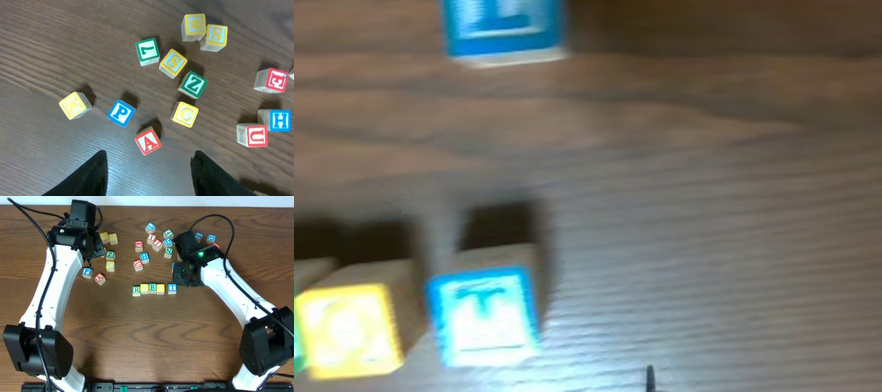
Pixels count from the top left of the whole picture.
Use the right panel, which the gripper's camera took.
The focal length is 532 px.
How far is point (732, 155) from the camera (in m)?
0.178
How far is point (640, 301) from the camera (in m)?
0.192
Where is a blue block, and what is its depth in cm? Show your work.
Location: (505, 7)
Endpoints: (443, 14), (563, 7)
Apparent size = √((563 − 443)² + (14 − 7)²) = 120 px
Actual size ≈ 3.3 cm
Depth = focal length × actual size / apparent size = 532 × 3.3 / 120 = 14.6 cm
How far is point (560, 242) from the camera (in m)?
0.189
